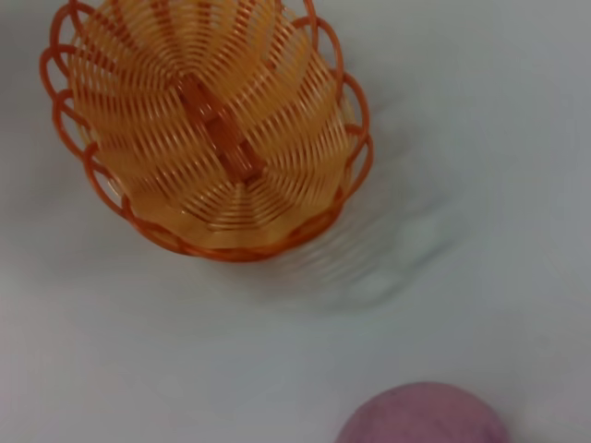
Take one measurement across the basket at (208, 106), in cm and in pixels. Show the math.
Actual size ≈ 12.8 cm
Edge pixels: (57, 130), (367, 130)
Size in pixels = 367 − 57 = 310 px
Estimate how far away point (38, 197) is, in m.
0.275
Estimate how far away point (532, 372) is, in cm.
22.4
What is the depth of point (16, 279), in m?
0.257
